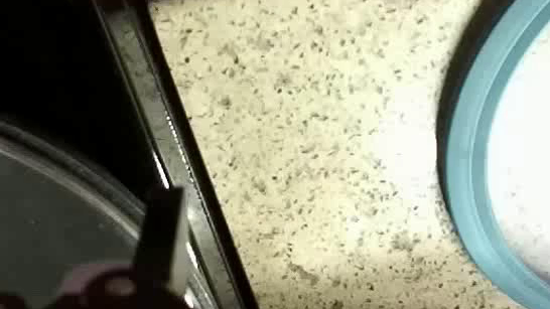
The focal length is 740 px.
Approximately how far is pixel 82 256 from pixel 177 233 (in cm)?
12.4

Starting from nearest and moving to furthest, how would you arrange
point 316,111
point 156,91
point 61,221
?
point 61,221 < point 156,91 < point 316,111

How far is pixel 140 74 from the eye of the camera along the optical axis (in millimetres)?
310

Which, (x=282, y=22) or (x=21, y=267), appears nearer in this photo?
(x=21, y=267)

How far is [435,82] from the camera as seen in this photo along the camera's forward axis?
1.172 feet

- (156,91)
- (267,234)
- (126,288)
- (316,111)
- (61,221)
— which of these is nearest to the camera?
(126,288)

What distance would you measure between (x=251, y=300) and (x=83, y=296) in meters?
0.308

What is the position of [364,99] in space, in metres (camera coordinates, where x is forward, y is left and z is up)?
(0.360, -0.043, 0.027)

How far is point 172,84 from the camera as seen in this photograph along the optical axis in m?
0.351

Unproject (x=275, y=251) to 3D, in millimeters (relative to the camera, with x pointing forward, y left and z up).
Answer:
(400, 0, -52)

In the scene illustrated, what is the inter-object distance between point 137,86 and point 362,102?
0.375 feet

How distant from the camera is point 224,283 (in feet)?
1.274

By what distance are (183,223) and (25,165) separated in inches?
4.06

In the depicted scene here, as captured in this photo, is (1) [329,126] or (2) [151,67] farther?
(1) [329,126]

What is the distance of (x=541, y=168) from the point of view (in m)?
0.382

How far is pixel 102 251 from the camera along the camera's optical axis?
0.245m

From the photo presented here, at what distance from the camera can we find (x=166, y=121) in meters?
0.337

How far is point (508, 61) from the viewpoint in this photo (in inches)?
13.43

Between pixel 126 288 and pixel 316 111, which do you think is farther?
pixel 316 111

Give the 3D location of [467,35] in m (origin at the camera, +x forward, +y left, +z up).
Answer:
(0.347, -0.090, 0.056)

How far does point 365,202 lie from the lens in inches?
15.30

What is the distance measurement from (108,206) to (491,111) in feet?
0.651

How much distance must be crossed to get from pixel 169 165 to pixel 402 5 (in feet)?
0.423
